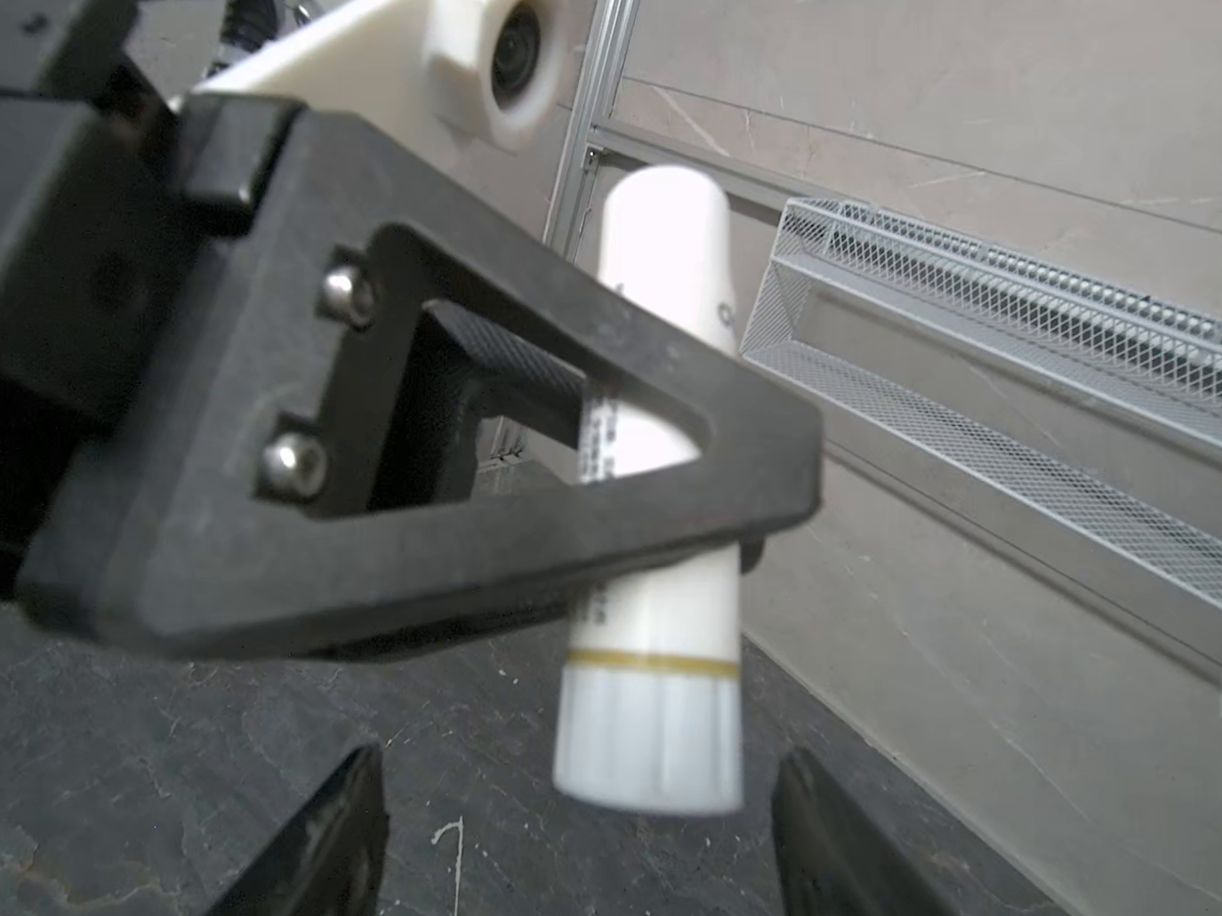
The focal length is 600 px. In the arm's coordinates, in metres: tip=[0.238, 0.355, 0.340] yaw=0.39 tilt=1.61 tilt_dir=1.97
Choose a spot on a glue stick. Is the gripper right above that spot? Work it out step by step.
Glue stick: at (656, 711)
Spot straight below the gripper: (577, 773)
Offset right in the image ≈ 0.002 m
Offset up in the image ≈ -0.012 m (measured parallel to the ground, though from here the point appears above the landing spot)
Image right, in the arm's axes = (cos(yaw), sin(yaw)) = (cos(0.39), sin(0.39)) = (0.925, 0.380)
Image up, in the arm's axes = (-sin(yaw), cos(yaw)) = (-0.380, 0.925)
Move = offset right · image right + offset up · image up = 0.002 · (0.925, 0.380) + (-0.012) · (-0.380, 0.925) = (0.006, -0.010) m
New position = tip + move = (0.238, 0.355) + (0.006, -0.010) = (0.244, 0.345) m
Length of the move = √(0.006² + (-0.010)²) = 0.012 m
Lined up (within 0.02 m)? 0.012 < 0.02, so yes
